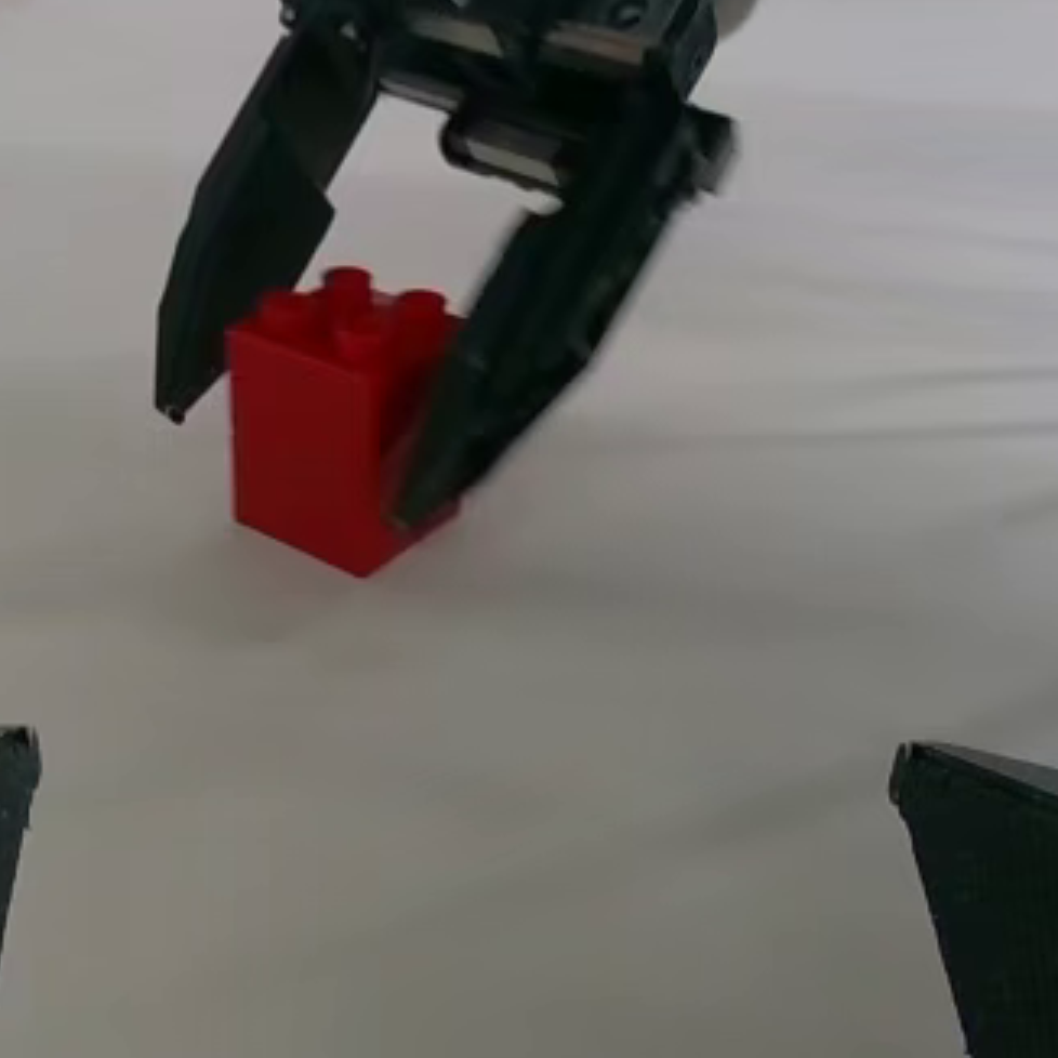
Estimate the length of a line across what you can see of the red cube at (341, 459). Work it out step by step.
True span ≈ 5.1 cm
Edges: (340, 566), (345, 270)
Span in the image = sqrt((345 - 340)^2 + (566 - 270)^2) = 296 px
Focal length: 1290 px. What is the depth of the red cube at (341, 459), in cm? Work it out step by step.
Depth = focal length * true span / span in the image = 1290 * 5.1 / 296 = 22.2 cm
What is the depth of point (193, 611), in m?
0.220
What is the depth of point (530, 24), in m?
0.202
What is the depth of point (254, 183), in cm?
23.8
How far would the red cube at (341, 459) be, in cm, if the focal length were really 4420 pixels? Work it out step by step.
Depth = focal length * true span / span in the image = 4420 * 5.1 / 296 = 76.2 cm
